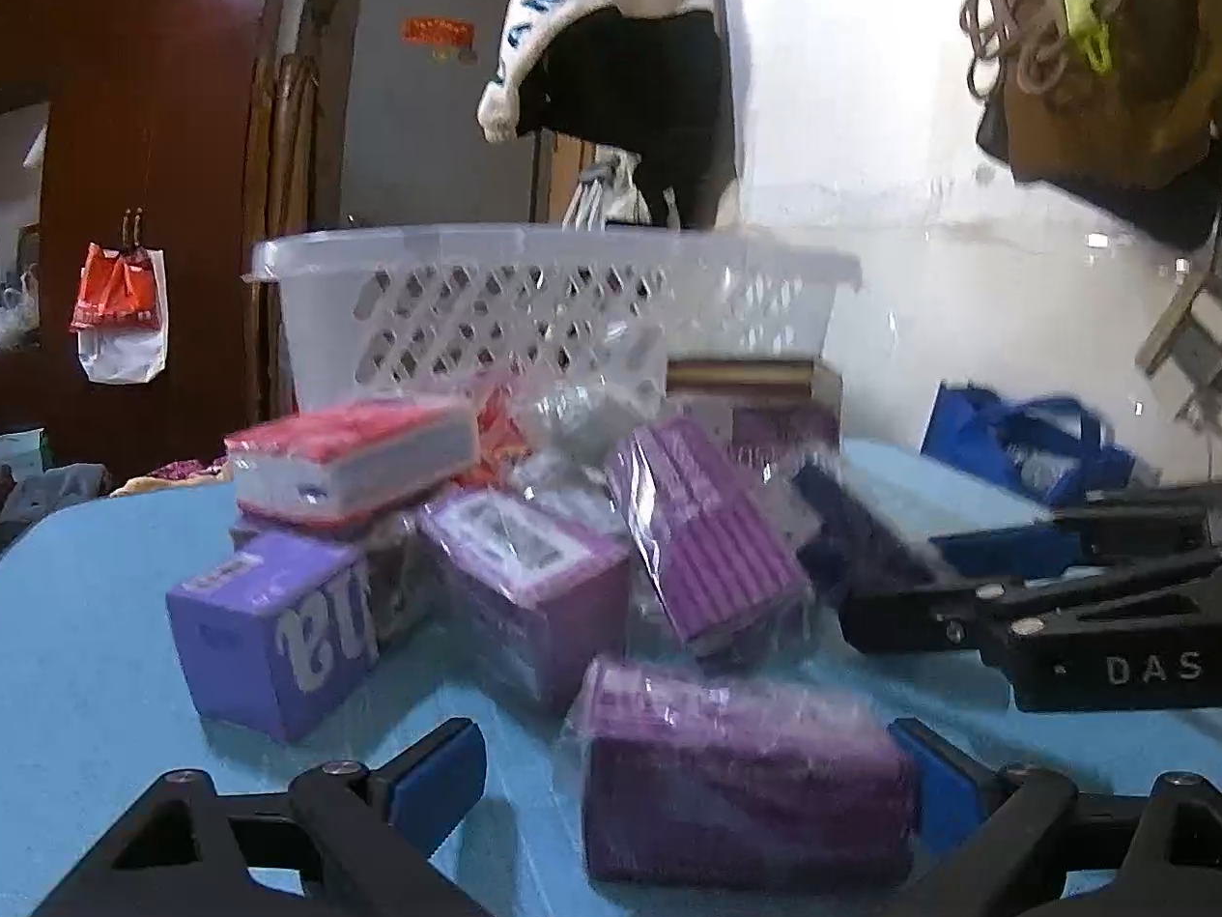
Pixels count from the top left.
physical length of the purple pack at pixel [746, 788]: 58 mm
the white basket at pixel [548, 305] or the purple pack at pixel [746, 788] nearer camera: the purple pack
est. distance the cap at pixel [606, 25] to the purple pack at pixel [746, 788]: 1480 mm
